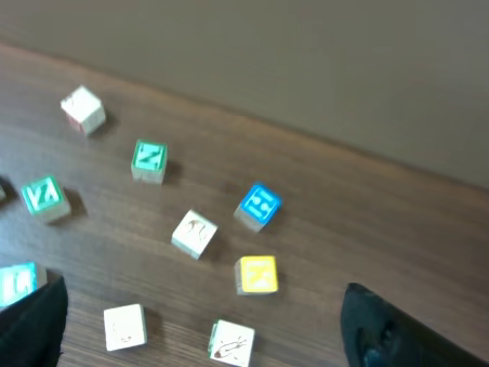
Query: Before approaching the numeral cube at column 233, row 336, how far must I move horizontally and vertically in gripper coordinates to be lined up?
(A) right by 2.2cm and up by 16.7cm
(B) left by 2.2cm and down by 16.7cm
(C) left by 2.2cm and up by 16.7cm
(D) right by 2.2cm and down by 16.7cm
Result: D
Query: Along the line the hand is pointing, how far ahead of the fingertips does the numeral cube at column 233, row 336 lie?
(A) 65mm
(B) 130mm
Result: B
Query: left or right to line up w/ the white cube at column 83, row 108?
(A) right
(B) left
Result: B
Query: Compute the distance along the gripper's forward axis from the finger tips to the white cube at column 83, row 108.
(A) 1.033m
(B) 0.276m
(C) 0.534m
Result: B
